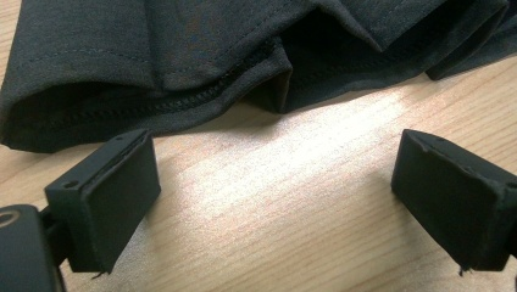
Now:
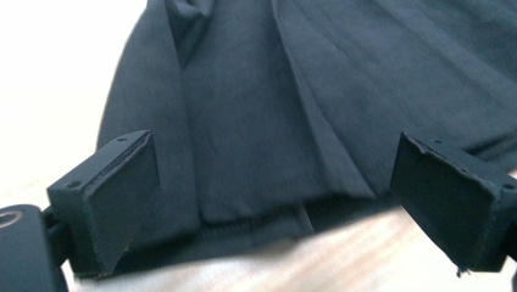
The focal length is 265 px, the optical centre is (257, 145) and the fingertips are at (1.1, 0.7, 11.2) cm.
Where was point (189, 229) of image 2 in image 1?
[147, 99]
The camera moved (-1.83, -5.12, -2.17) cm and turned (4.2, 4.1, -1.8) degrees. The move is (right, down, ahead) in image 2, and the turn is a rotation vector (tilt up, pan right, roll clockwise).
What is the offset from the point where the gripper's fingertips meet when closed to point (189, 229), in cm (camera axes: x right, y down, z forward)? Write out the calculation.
Match in image 1: (147, 99)
Lens distortion: small
With the camera's turn undone = (147, 99) rotated by (-4.2, -4.1, 1.8) degrees = (127, 114)
Shift in y = 114 - 229 = -115 px
Pixels from centre = 114 - 145 = -31 px
Depth = (focal length × move down - pixels from centre × move ahead) / shift = (265 × (-5.12) - (-31) × (-2.17)) / (-115) = (-1356.8 - 67.27) / (-115) = -1424.07 / (-115) = 12.4 cm
Right of the camera = (x - centre x) × depth / focal length = (189 - 257) × 12.4 / 265 = -3.2 cm
Down from the camera = (y - centre y) × depth / focal length = (229 - 145) × 12.4 / 265 = 3.9 cm
Offset = (right, down, depth) - fingertips = (-3.2, 3.9, 12.4) - (1.1, 0.7, 11.2) = (-4.3, 3.2, 1.2) cm
Between the fingers? no
